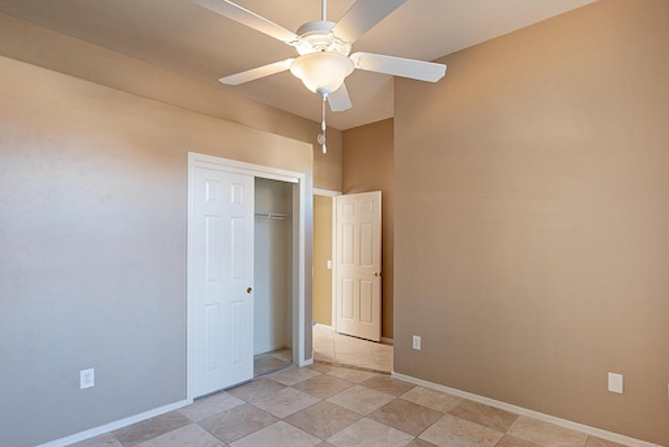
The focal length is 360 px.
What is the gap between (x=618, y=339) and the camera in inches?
94.3

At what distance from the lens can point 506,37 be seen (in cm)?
300

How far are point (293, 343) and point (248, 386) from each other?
29.5 inches

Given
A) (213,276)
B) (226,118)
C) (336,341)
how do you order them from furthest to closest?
(336,341)
(226,118)
(213,276)

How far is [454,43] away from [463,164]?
103 cm

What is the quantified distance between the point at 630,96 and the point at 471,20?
126cm

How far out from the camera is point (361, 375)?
373cm

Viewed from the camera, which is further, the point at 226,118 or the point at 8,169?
the point at 226,118

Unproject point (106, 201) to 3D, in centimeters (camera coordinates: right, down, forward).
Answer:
(-168, -15, 280)

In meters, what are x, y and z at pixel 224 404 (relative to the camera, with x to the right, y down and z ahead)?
(-0.95, 1.57, 3.13)

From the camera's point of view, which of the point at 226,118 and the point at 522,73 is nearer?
the point at 522,73

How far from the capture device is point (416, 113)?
3602 millimetres

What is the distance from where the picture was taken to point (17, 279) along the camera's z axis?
243 cm

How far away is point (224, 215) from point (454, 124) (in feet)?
7.58

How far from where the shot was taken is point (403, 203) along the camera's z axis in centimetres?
367

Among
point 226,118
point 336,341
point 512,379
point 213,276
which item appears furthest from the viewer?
point 336,341

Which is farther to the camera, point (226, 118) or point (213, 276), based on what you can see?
point (226, 118)

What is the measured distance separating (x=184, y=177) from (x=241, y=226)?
721 mm

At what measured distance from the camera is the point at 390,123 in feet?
16.6

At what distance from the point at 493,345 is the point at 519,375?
0.29 m

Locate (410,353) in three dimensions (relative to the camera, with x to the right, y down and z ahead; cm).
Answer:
(77, 131, 354)

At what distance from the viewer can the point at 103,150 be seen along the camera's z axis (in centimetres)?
280

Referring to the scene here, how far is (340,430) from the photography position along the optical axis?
104 inches
